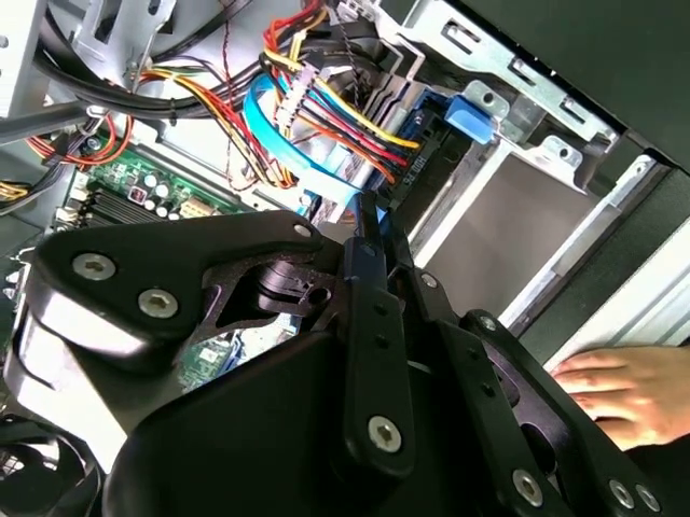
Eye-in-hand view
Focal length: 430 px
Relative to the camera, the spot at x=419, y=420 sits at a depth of 3.2 inches.
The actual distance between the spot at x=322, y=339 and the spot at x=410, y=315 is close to 1.3 inches.
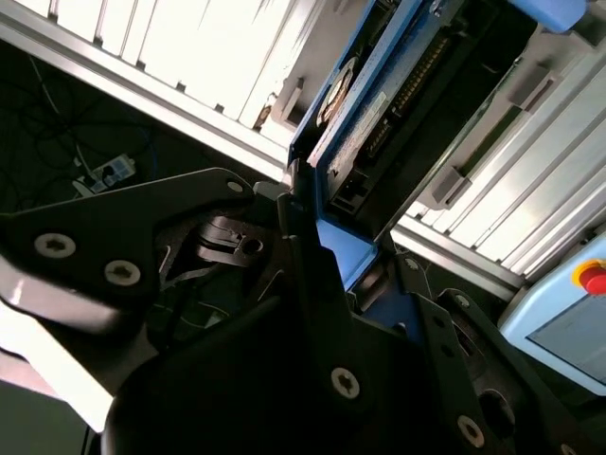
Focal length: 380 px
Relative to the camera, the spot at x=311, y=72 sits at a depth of 13.2 inches.
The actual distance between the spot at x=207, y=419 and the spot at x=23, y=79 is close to 58.1 inches.
